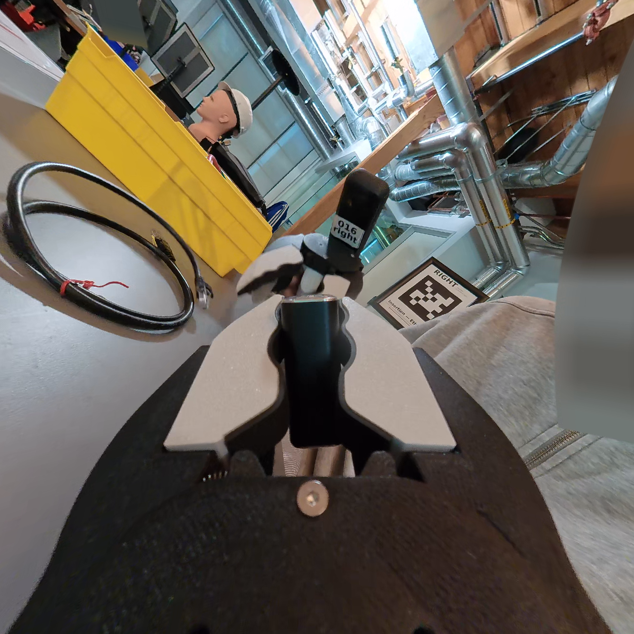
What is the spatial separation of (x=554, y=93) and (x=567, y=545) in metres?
3.640

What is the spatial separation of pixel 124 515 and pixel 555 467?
306 millimetres

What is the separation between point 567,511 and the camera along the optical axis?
7.85 inches

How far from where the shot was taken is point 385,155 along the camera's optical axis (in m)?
2.754

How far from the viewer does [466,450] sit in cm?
6.2

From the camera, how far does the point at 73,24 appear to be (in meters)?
1.979

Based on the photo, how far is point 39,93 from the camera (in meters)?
0.325

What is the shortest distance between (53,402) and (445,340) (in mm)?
386

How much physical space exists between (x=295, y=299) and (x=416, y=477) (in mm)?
66

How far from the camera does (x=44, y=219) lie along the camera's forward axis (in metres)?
0.176

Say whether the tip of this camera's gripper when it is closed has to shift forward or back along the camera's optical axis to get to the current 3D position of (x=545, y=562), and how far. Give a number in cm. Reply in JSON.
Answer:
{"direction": "back", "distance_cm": 9.9}

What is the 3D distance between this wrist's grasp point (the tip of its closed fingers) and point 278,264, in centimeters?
12.3

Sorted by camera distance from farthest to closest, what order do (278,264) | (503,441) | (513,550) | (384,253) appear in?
(384,253), (278,264), (503,441), (513,550)

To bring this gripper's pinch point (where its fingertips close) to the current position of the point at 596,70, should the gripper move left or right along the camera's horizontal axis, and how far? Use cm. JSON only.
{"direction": "right", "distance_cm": 216.3}

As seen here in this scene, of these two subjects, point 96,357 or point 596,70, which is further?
point 596,70

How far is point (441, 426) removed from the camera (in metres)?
0.067

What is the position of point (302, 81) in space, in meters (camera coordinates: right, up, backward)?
(-0.240, 3.949, -4.452)

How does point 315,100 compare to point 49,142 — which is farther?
point 315,100

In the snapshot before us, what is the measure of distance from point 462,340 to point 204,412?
0.351 meters

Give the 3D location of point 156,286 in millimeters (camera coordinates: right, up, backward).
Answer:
(-141, 27, -233)

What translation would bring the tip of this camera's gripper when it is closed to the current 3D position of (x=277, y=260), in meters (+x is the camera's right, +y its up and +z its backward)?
(-0.037, 0.046, -0.115)

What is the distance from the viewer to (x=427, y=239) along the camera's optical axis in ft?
12.181

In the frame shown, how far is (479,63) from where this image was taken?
2.540m

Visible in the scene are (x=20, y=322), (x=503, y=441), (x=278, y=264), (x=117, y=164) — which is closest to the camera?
(x=503, y=441)

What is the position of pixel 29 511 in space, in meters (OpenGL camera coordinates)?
(-0.088, -0.060, -0.082)

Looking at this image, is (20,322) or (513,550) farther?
(20,322)

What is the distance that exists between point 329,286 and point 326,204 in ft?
9.252
